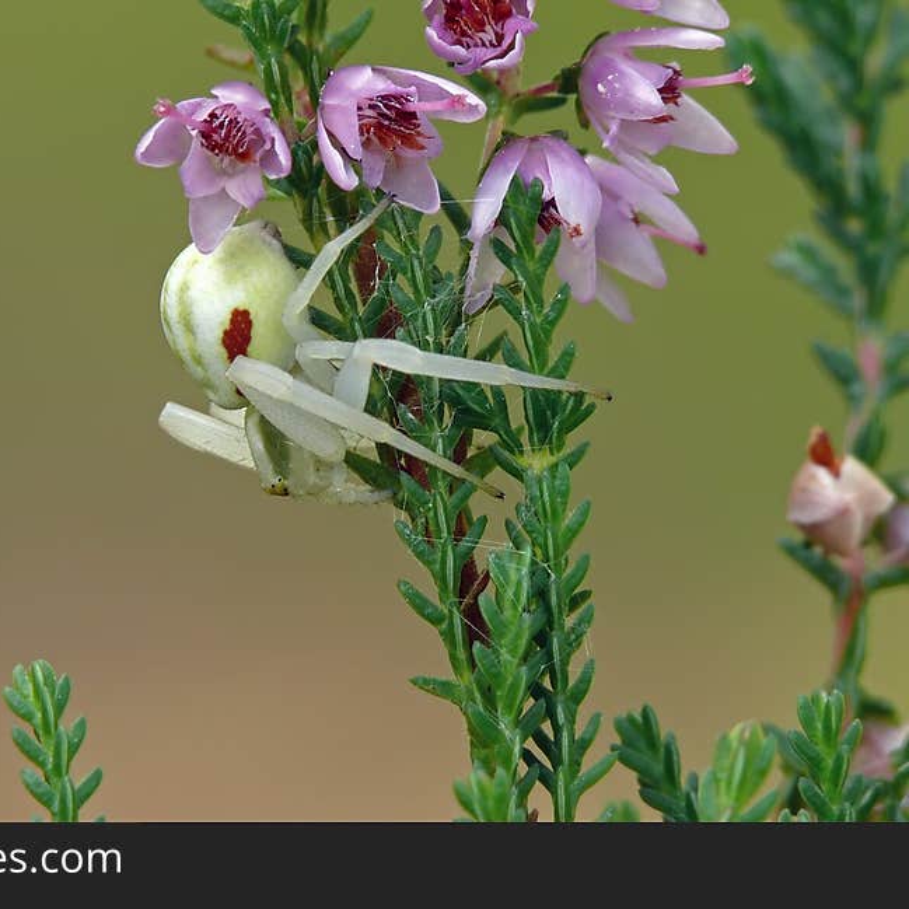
What does the crab spider at x=294, y=367 measure across?

Best guess: 8 mm.

depth from camera for the pink heather flower at x=555, y=212

55 mm.

The heather sprig at x=49, y=741 — depth?

Its depth is about 51 mm.

Report the depth value at the crab spider at x=294, y=367.

I'd estimate 61 mm.

